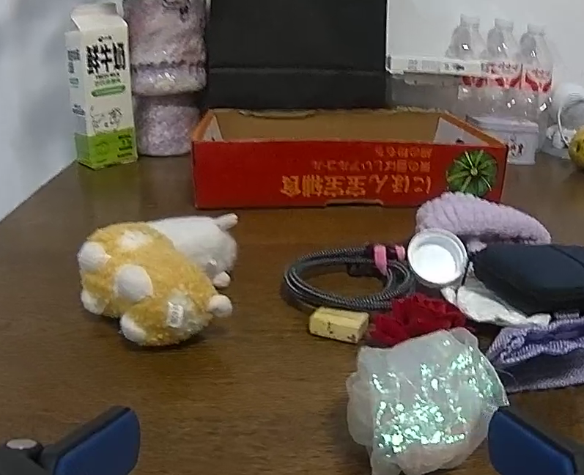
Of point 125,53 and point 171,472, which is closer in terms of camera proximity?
point 171,472

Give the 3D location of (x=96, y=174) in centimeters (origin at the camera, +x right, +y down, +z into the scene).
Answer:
(-26.7, -8.9, 71.3)

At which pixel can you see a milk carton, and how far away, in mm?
(102, 107), 721 mm

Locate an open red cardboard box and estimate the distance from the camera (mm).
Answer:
[351, 173], 545 mm

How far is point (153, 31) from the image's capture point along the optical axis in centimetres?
71.8

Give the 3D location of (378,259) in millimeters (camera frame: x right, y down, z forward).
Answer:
(63, 16, 396)

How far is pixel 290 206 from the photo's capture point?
55.8 centimetres

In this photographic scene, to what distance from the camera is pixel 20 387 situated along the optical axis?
0.904ft

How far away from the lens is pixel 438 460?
19.0 cm

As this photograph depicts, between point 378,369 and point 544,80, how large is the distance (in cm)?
79.8

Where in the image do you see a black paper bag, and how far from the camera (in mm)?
[300,23], 739 mm

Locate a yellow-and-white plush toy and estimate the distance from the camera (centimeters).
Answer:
(157, 283), 29.2 centimeters

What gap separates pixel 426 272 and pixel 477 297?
4.4 centimetres

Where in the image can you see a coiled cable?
(347, 283)

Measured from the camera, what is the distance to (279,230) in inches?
19.72

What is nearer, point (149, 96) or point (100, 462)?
point (100, 462)

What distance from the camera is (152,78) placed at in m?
0.742

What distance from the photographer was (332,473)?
223 mm

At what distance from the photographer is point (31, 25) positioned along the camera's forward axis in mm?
817

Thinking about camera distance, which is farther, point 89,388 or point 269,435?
point 89,388

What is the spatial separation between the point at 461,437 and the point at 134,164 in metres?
0.664

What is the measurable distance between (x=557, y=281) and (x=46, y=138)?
0.855 meters
